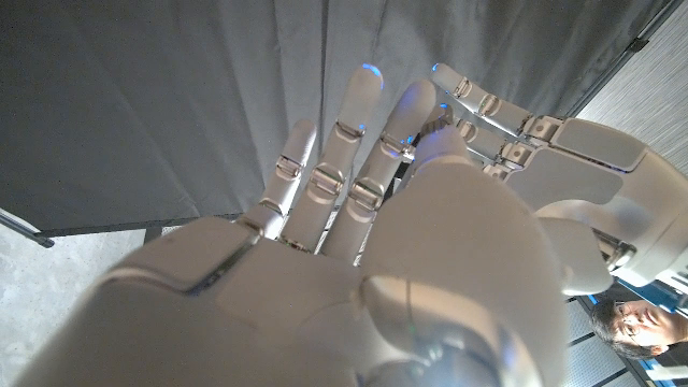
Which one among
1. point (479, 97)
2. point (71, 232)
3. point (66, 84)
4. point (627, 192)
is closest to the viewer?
point (627, 192)

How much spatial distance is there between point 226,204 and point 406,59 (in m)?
0.609

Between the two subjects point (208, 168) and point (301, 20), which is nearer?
point (301, 20)

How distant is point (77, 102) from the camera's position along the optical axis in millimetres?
428

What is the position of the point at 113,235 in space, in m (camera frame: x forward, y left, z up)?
(1.090, 1.071, -0.143)

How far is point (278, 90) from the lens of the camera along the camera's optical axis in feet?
1.627

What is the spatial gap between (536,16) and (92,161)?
991 mm

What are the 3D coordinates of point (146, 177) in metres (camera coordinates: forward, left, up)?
(0.585, 0.494, 0.055)

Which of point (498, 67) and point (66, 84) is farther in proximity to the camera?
point (498, 67)

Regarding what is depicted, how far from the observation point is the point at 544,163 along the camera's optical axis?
6.66 inches

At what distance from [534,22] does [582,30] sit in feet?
0.462

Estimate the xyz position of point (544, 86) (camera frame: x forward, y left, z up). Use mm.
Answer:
(643, -529, 287)

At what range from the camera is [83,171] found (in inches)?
21.04

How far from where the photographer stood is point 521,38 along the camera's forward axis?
527 millimetres

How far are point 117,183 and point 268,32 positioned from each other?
503 millimetres

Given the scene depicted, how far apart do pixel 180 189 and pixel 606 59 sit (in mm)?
1158

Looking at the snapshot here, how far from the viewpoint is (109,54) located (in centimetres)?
38.6

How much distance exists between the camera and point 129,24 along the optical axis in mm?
366

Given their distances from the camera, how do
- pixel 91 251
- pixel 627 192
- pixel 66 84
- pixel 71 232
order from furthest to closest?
1. pixel 91 251
2. pixel 71 232
3. pixel 66 84
4. pixel 627 192

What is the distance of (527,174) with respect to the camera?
0.175m

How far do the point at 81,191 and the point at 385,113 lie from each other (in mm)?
757

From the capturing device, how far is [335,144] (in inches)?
4.57

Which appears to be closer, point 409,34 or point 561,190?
point 561,190
